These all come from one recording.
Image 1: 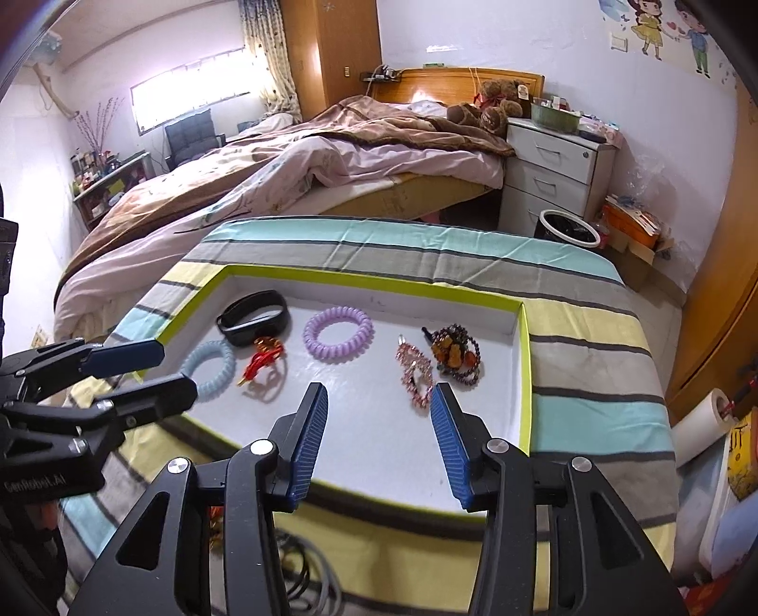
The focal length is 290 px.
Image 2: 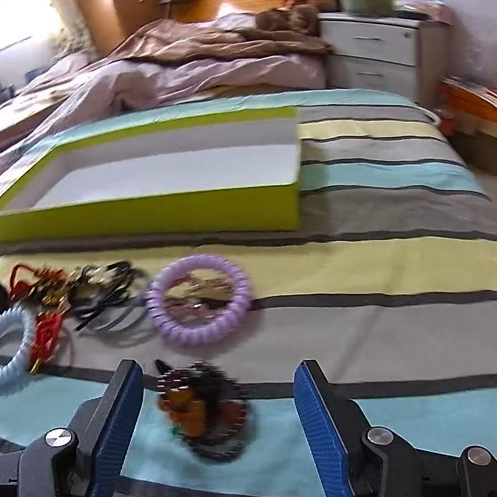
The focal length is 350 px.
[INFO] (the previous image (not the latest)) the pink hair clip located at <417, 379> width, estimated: 2cm
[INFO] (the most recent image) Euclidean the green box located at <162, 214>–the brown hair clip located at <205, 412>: 14cm
